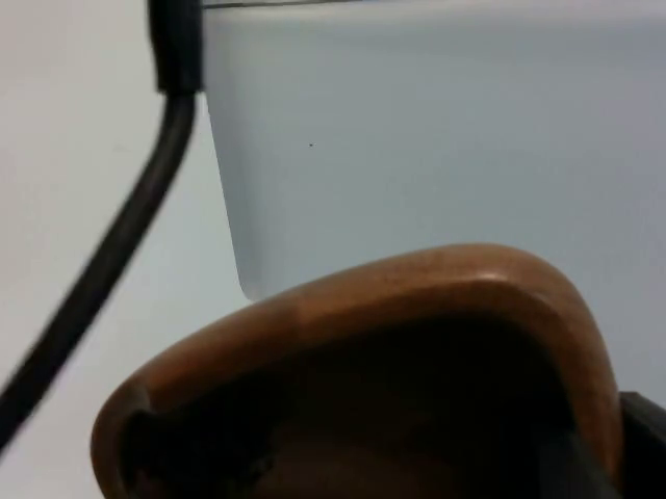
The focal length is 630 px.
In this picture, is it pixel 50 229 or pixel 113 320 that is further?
pixel 113 320

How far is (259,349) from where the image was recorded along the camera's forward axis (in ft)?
0.342

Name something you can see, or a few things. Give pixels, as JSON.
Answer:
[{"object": "cup", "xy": [416, 343]}]

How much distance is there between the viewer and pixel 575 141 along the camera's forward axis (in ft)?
1.370

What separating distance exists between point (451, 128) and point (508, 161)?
0.155 feet

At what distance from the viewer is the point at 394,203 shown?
51.1 centimetres

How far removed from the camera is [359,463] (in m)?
0.125

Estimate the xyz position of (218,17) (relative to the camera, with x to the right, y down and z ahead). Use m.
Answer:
(-0.092, -0.204, 0.519)

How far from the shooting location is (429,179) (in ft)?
1.591

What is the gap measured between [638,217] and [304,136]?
0.259 metres

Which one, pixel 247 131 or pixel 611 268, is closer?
pixel 611 268

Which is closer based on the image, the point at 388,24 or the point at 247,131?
the point at 388,24

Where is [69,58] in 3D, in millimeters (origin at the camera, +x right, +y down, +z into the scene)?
(-169, -134, 411)

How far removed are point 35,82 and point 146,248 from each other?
15.0 cm

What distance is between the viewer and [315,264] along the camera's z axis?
1.919 feet

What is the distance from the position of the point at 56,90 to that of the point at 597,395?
396mm

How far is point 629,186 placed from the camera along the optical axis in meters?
0.415

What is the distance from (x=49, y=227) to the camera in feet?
1.356
